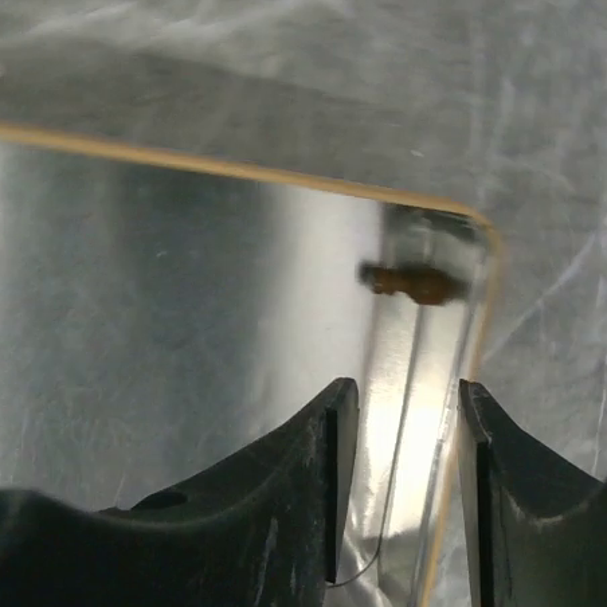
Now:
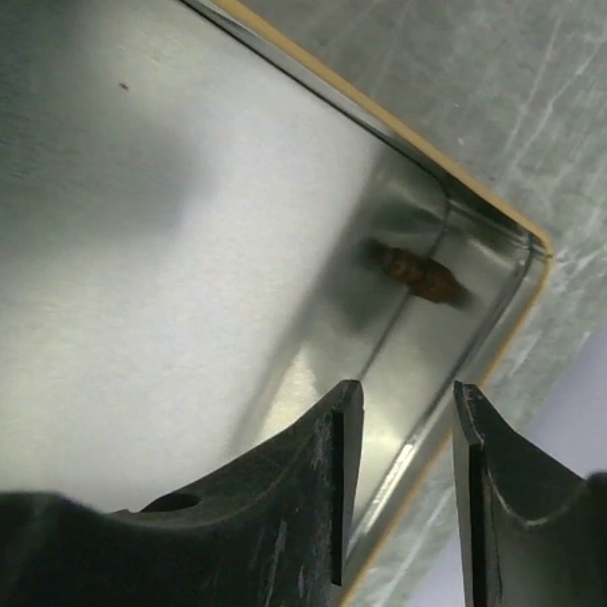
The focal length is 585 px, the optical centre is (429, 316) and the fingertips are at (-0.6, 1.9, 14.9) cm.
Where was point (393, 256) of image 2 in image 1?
[374, 275]
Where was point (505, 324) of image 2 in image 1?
[482, 307]
